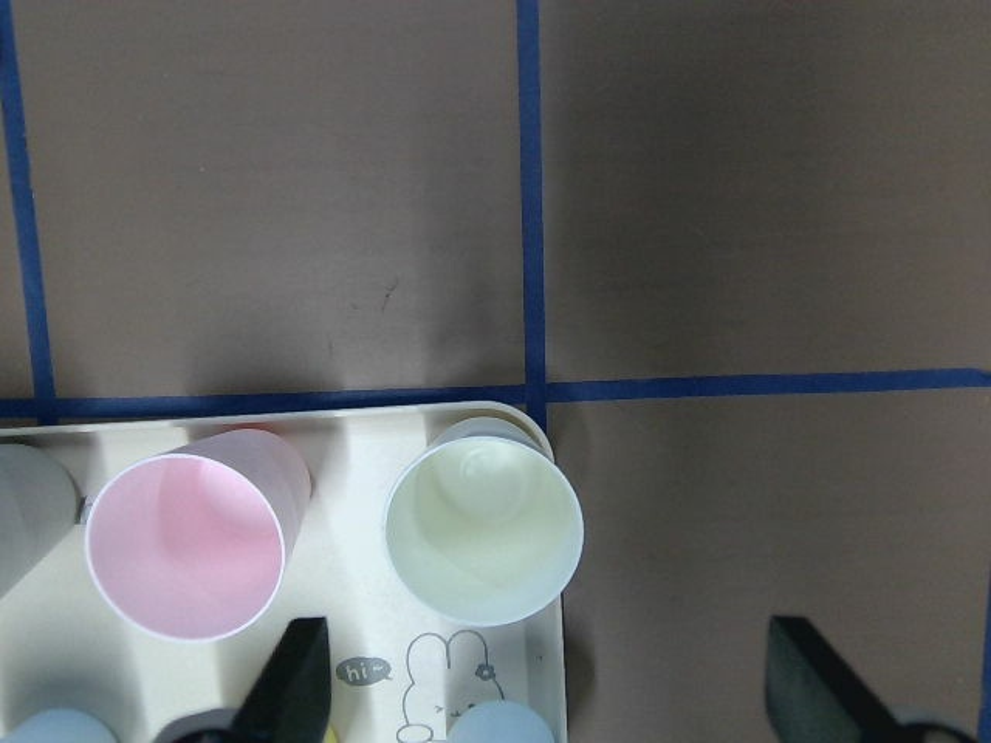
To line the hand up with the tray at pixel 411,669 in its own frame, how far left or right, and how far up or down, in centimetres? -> 6.0 centimetres to the left, 12.1 centimetres down
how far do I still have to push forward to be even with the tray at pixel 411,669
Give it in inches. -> around 8.0 inches
